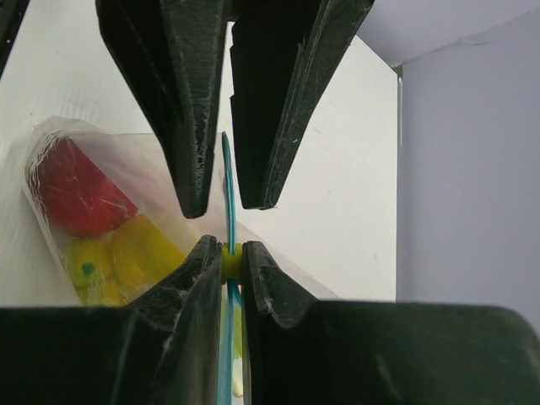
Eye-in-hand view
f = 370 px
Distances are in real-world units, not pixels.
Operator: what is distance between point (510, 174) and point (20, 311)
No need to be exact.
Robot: Between point (510, 174) and point (20, 311), the distance is 0.79 meters.
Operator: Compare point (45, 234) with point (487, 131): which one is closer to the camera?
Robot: Of point (45, 234) and point (487, 131), the one in front from the camera's view is point (45, 234).
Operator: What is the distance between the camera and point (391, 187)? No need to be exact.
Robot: The distance from the camera to point (391, 187) comes out to 0.77 meters.
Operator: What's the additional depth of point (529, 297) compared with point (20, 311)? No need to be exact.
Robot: From the camera, point (529, 297) is more distant than point (20, 311) by 0.58 meters.
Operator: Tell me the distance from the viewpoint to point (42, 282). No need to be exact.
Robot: The camera is separated from point (42, 282) by 0.30 meters.
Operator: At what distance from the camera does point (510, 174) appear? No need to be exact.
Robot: The range from the camera to point (510, 174) is 0.68 meters.
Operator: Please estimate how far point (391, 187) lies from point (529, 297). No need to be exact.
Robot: Straight-line distance, point (391, 187) to point (529, 297): 0.29 meters.
